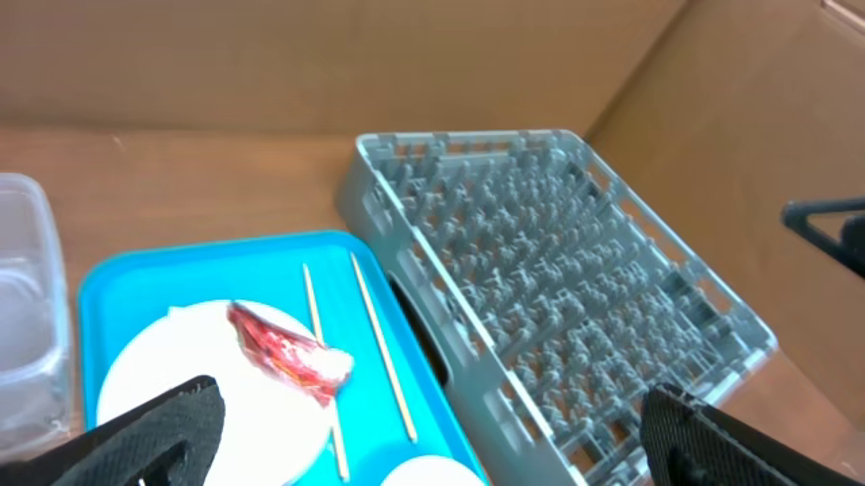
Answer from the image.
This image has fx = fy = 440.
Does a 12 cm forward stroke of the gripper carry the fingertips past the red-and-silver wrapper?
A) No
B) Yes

A

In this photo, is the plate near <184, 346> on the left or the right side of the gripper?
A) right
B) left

B

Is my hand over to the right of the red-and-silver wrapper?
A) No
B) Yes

B

